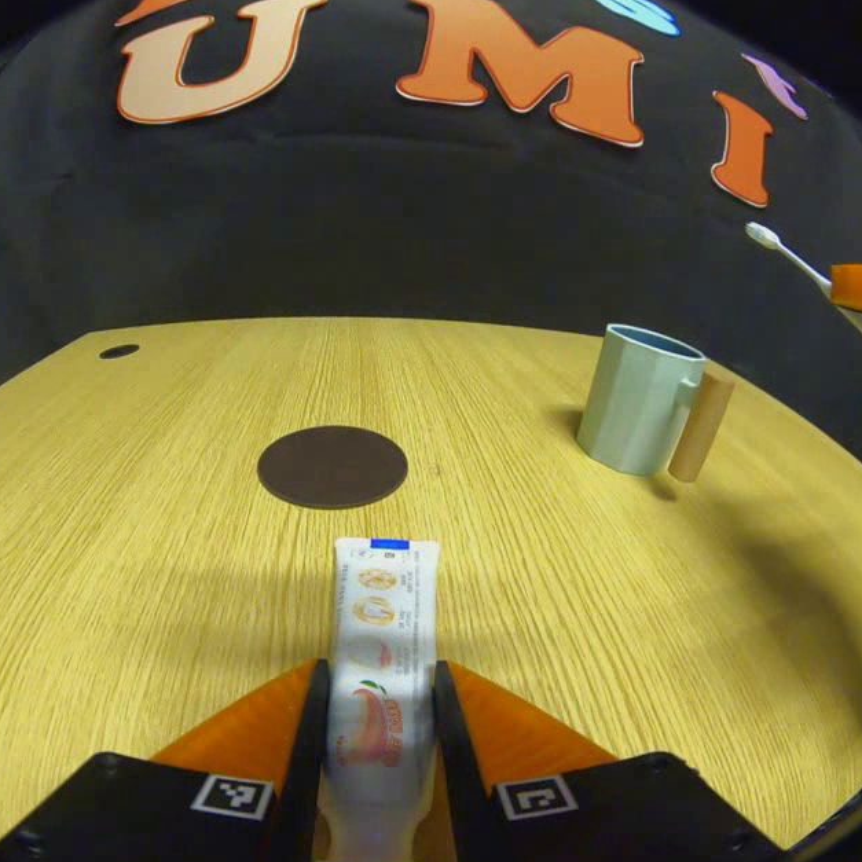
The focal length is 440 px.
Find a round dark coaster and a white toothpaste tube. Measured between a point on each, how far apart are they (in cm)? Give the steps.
Round dark coaster: at (332, 466), depth ~ 28.3 cm
White toothpaste tube: at (381, 637), depth ~ 13.7 cm
Gap across the image ~ 7.5 cm
Depth gap = 28.3 - 13.7 = 14.6 cm
Straight-line distance = sqrt(gap across the image**2 + depth gap**2) = sqrt(7.5**2 + 14.6**2) = 16.4 cm
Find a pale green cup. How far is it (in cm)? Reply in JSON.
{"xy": [639, 399], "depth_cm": 26.1}
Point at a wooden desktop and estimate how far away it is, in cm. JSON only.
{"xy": [77, 553], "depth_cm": 20.0}
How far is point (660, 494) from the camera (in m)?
0.27
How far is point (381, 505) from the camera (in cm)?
25.4
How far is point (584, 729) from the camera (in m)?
0.14
